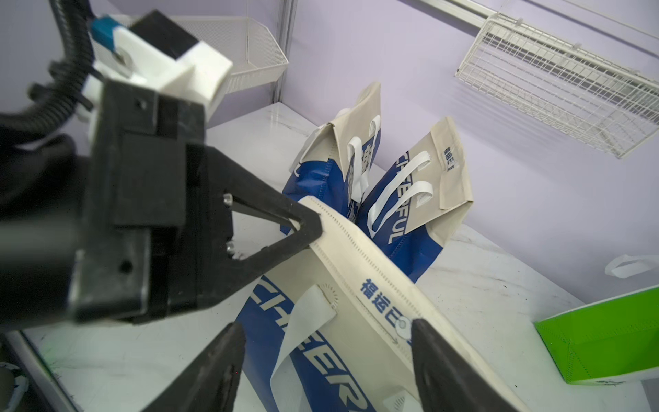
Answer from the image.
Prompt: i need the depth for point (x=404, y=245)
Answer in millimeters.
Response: 328 mm or so.

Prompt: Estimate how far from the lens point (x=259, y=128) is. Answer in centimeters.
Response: Maybe 66.9 cm.

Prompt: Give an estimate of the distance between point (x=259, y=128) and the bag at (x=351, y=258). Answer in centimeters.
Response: Approximately 60.5 cm.

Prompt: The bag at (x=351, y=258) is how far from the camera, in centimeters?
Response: I'd say 15.0 cm.

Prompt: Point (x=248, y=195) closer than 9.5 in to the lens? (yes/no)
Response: Yes.

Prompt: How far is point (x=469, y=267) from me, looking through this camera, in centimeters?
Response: 54.9 cm, roughly.

